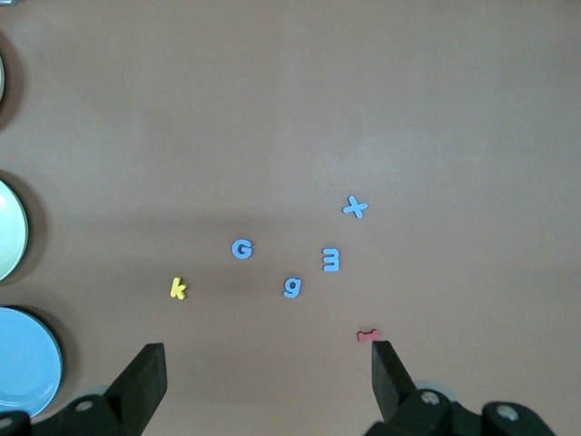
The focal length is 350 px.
| fingertip-to-small blue letter at (242,245) lateral offset | 6 cm to the left |
| the blue cross-shaped letter at (356,208) offset from the gripper tips along pointing direction | 39 cm |
| Gripper-view vertical move to the blue cross-shaped letter at (356,208) | Up |
| lens-to-small blue letter at (242,245) distance | 56 cm |
